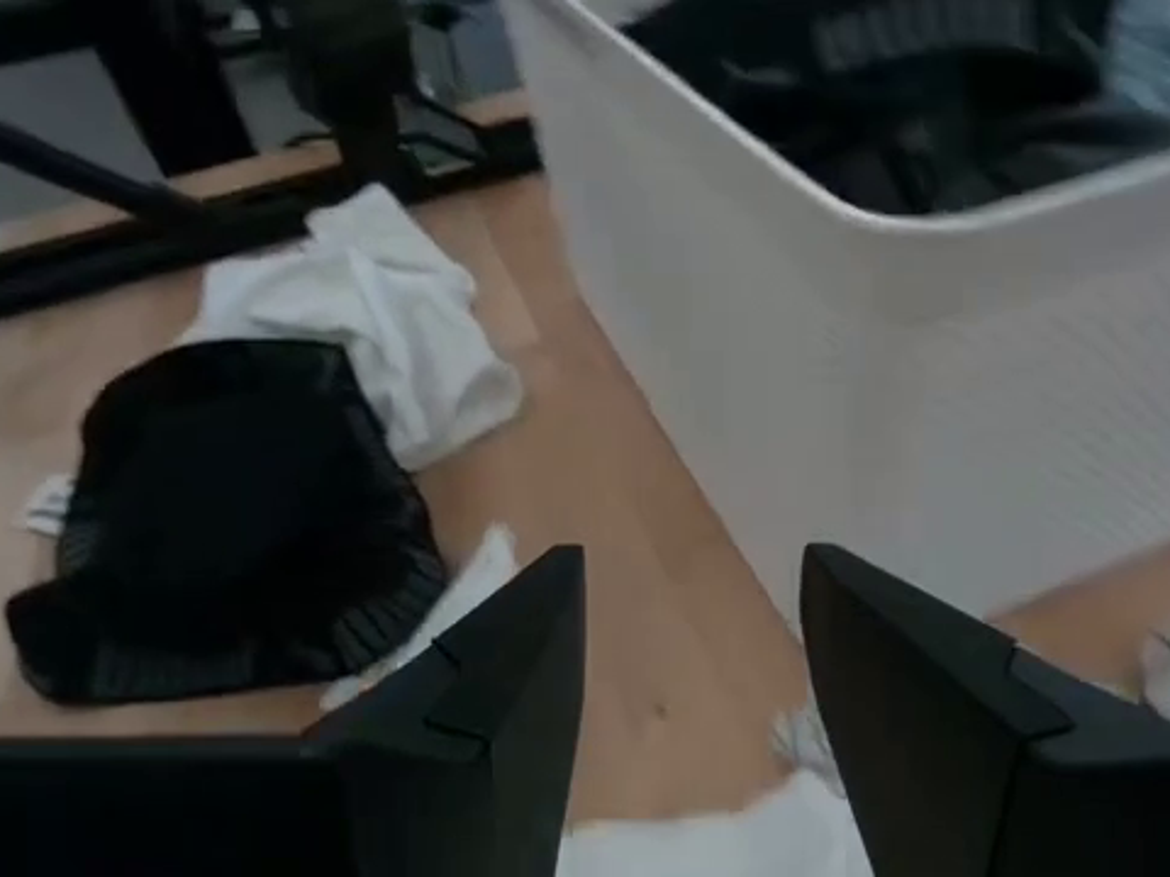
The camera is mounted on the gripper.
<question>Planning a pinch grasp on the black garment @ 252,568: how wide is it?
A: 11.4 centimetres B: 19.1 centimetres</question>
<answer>B</answer>
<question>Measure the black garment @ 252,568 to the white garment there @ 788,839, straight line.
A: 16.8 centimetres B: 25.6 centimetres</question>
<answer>B</answer>
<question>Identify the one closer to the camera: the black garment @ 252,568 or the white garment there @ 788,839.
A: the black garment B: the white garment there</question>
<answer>B</answer>
